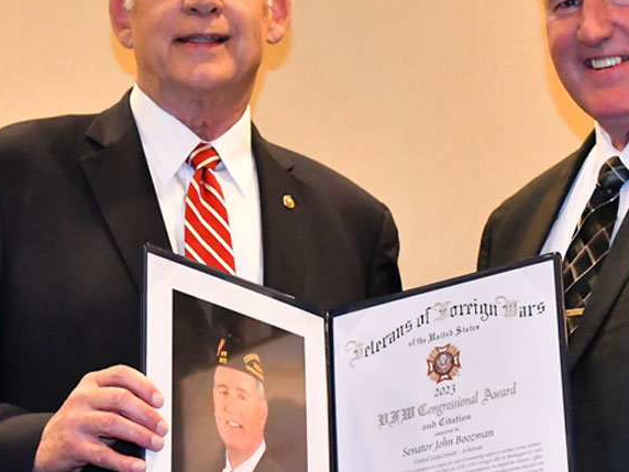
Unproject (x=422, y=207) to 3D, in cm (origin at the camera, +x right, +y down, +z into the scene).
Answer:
(33, -9, 431)

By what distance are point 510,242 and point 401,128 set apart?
3.60ft

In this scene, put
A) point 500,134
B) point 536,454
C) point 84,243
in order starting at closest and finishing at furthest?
1. point 536,454
2. point 84,243
3. point 500,134

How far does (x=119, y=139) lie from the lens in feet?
10.2

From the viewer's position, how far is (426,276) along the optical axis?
14.1 ft

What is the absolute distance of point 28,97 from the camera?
413cm

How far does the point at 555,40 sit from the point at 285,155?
73cm

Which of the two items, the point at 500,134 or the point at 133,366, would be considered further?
the point at 500,134

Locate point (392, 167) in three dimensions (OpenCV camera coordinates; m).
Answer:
(0.23, -0.21, 4.30)

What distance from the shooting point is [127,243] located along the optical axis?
9.59 ft

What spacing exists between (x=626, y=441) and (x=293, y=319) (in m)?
0.66

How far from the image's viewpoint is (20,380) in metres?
2.86

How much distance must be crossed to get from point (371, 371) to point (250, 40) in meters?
0.91

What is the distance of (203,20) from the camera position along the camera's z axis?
10.4 ft

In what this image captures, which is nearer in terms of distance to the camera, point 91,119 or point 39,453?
point 39,453

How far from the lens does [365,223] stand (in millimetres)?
3407

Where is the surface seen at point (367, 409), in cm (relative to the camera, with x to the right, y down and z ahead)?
(10, 33, 268)

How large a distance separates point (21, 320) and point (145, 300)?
0.50 meters

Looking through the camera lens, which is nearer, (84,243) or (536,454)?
(536,454)

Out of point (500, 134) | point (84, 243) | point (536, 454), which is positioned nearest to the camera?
point (536, 454)

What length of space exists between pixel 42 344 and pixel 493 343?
2.97 feet

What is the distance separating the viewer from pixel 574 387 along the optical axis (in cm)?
272

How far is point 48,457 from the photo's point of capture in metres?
2.55
